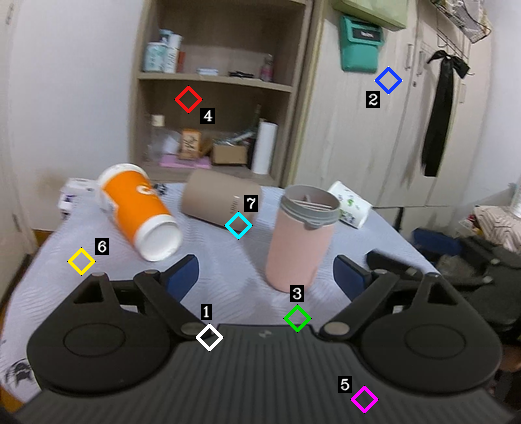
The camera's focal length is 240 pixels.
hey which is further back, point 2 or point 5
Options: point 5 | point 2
point 2
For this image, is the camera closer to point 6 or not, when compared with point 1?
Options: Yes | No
No
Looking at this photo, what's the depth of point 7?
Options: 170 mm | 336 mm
336 mm
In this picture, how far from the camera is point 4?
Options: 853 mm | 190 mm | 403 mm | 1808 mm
853 mm
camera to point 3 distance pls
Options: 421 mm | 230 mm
230 mm
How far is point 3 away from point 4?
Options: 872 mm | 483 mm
872 mm
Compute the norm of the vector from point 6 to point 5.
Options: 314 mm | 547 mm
314 mm
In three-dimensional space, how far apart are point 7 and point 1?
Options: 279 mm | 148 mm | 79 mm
279 mm
